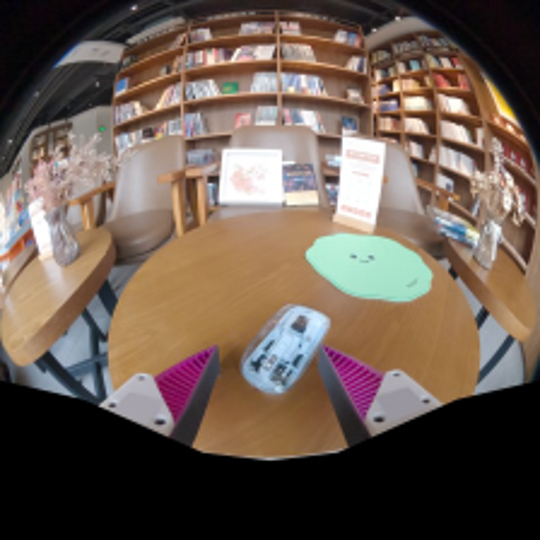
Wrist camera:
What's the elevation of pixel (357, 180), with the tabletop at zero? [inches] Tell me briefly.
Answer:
It's 4.6 in up.
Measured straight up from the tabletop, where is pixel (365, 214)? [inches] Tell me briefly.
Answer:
It's 1.6 in up.
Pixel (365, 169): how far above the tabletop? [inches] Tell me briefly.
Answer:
It's 5.8 in up.
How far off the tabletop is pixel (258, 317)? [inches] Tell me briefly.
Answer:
It's 0.0 in up.
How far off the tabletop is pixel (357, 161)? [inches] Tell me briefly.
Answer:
Its height is 6.4 in.
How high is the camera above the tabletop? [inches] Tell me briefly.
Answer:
It's 7.5 in up.
